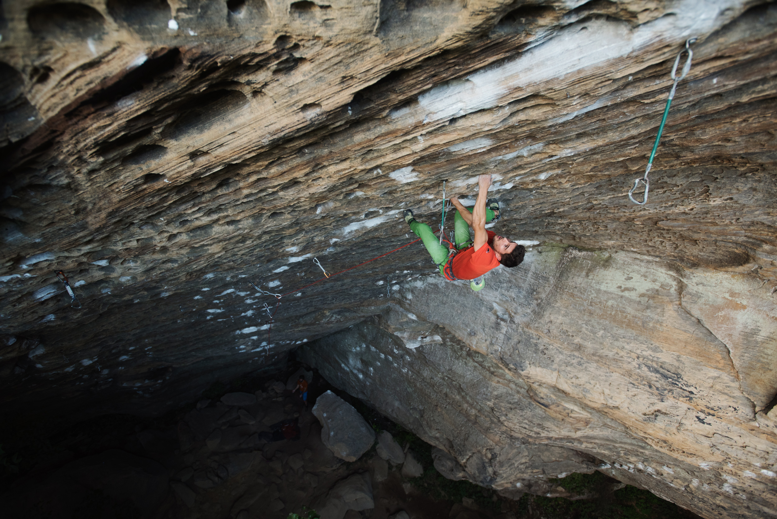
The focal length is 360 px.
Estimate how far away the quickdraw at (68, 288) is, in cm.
371.3
